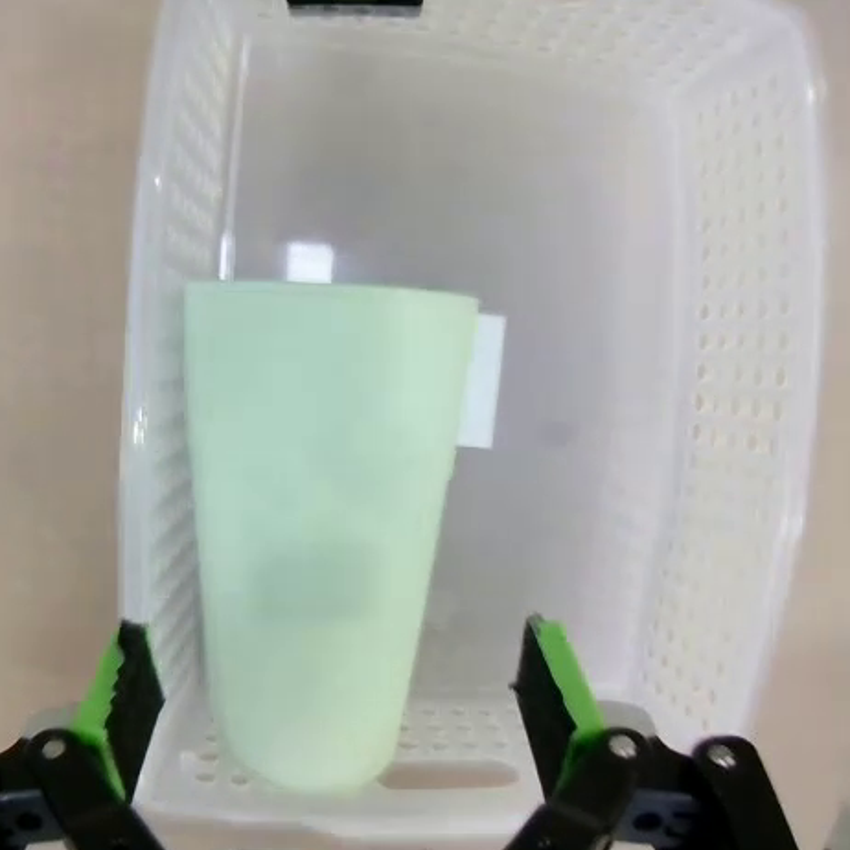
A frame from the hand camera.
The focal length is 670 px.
**Edge to edge, how wide is the mint green cup, in centimeters?**
approximately 6.7 centimeters

**From this vantage point, how far off is the mint green cup, in centimeters?**
approximately 16.9 centimeters

